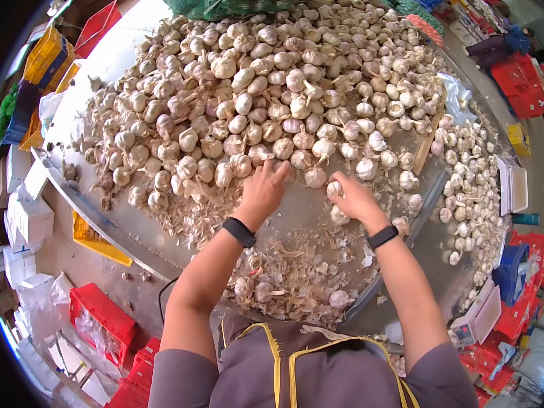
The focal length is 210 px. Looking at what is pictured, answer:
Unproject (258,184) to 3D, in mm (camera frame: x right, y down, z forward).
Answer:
(-26, -39, 412)

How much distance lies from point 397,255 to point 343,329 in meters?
0.355

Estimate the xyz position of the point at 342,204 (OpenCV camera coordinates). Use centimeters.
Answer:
(14.9, 0.0, 42.4)

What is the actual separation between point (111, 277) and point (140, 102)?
5.530ft

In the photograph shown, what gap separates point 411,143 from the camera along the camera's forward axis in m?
0.550

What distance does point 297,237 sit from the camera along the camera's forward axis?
1.687 ft

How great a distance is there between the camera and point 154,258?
48.8 centimetres

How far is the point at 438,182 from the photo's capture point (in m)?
0.532

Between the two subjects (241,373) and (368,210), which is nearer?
(241,373)

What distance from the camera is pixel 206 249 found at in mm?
342

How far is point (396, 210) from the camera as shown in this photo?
1.762 ft

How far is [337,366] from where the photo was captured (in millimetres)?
197

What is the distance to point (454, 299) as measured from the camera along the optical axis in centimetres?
64.7

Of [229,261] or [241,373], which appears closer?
[241,373]

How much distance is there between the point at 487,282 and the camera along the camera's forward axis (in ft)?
1.748

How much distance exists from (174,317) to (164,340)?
42mm

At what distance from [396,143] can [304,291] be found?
1.697ft

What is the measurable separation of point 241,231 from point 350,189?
23.8cm

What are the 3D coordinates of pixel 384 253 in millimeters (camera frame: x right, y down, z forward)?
(205, 93, 338)

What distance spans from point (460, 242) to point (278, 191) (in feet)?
2.360
